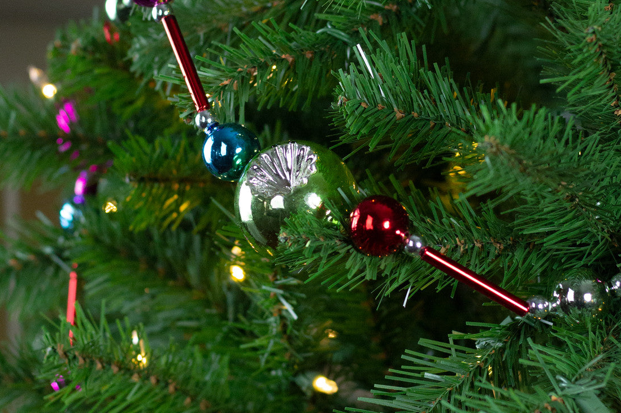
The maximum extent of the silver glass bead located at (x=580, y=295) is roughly 2.3 centimeters.
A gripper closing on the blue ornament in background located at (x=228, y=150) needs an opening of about 3.0 centimeters.
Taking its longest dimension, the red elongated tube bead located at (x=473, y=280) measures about 5.7 centimeters.
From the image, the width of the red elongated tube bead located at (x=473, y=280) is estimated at 0.6 centimeters.
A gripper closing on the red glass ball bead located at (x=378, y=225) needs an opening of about 2.7 centimeters.
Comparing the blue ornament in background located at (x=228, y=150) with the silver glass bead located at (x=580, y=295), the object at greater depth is the blue ornament in background.
